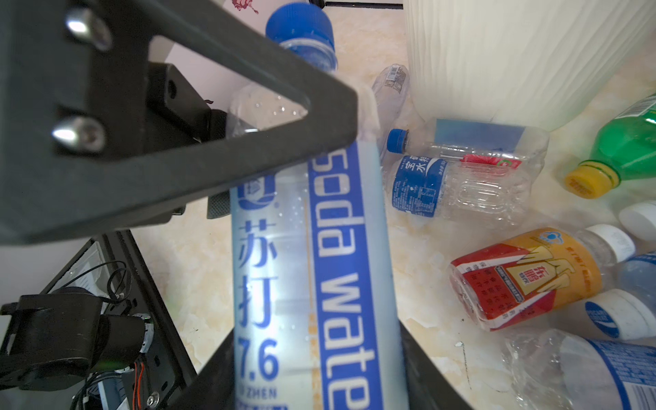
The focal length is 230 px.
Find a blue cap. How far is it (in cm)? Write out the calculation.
Location: (299, 20)
Endpoints: (268, 20), (331, 27)
Span in the image = sqrt((331 - 268)**2 + (27 - 20)**2) = 63 px
Actual span ~ 2.8 cm
Depth = focal length * actual span / span in the image = 230 * 2.8 / 63 = 10.2 cm
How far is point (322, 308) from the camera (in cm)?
6.2
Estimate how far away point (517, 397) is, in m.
0.197
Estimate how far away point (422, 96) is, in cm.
31.5
